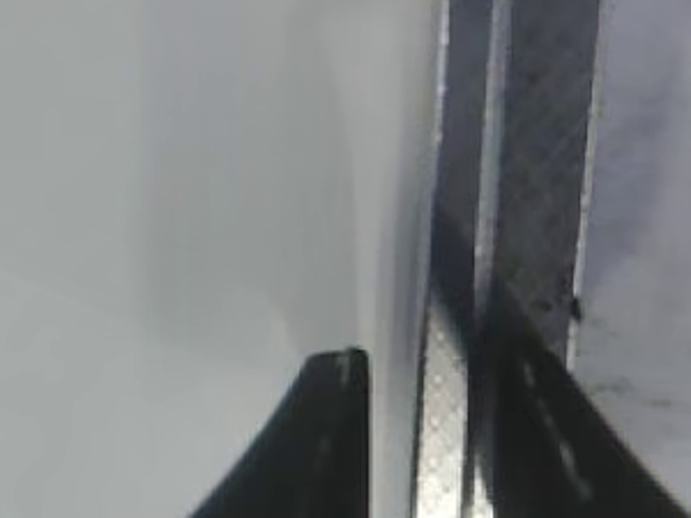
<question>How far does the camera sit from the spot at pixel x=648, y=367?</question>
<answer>0.116 m</answer>
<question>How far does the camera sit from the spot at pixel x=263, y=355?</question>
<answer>0.122 m</answer>
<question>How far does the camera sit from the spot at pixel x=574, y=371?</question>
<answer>0.116 m</answer>
